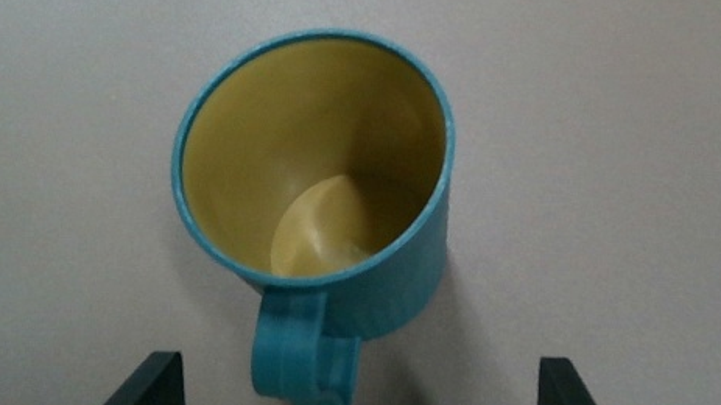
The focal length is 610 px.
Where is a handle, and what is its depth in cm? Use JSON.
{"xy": [299, 365], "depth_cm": 15.5}
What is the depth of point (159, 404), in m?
0.14
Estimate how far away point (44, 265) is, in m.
0.26
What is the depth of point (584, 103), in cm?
28.2
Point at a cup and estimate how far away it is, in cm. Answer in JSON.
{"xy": [310, 169], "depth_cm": 25.6}
